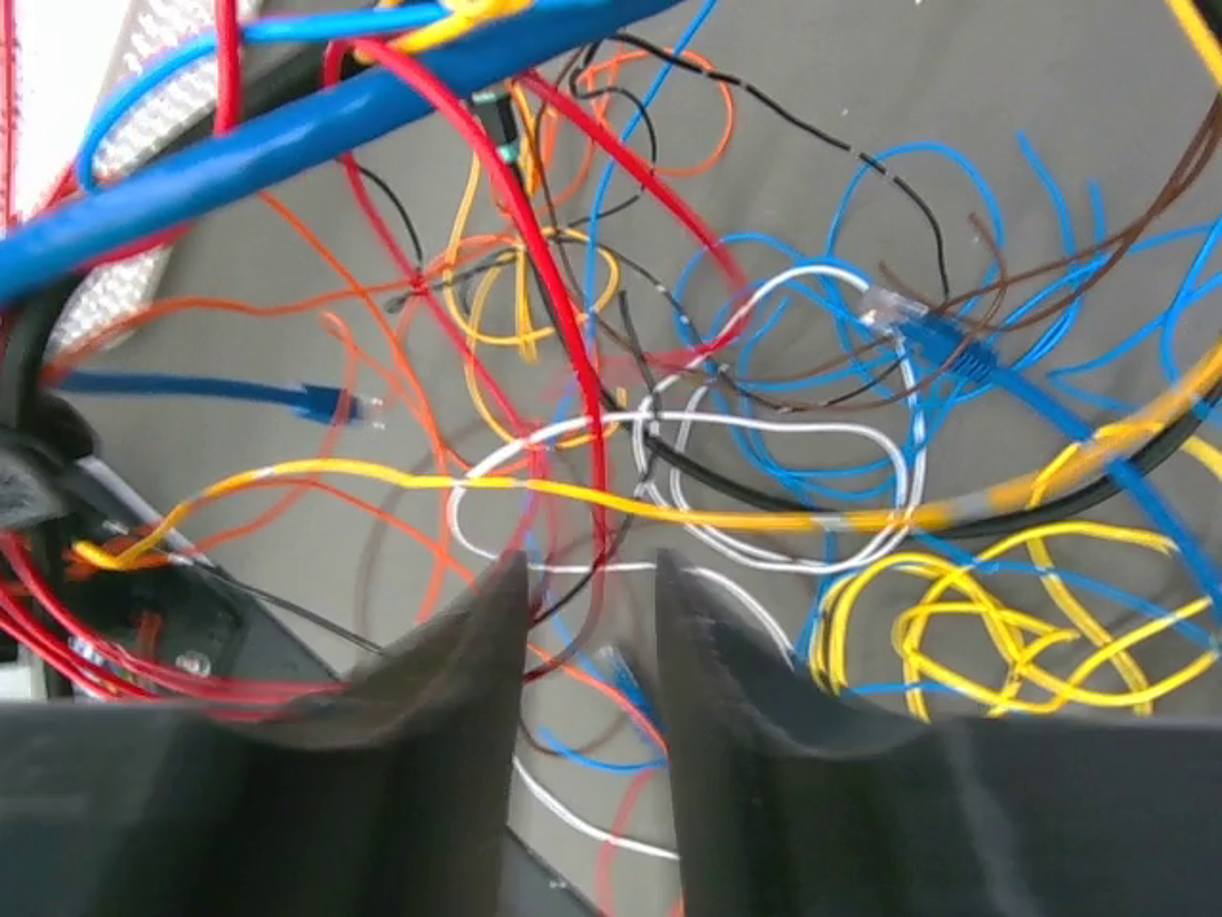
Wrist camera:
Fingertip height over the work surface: 169 millimeters
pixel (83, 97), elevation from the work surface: 86 millimeters
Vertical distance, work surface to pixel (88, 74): 87 millimeters
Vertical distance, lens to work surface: 304 millimeters
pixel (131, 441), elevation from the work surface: 0 millimeters
